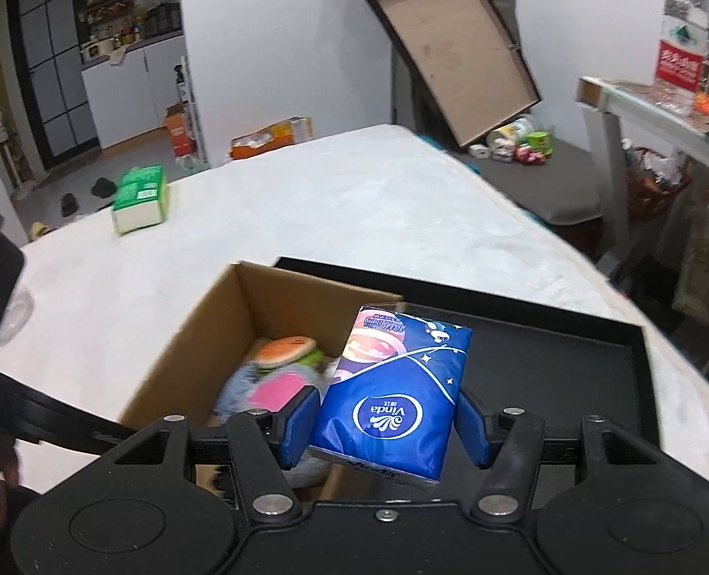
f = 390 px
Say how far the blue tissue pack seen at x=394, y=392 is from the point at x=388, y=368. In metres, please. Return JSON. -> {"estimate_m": 0.010}
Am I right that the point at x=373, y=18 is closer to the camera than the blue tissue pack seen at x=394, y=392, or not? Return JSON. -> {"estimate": false}
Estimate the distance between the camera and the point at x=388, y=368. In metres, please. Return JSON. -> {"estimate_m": 0.137}
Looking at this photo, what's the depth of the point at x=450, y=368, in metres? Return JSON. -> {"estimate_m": 0.134}
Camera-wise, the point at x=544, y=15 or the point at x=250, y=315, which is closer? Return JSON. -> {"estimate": "point at x=250, y=315"}
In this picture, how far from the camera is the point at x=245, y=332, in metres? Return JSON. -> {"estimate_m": 0.324}
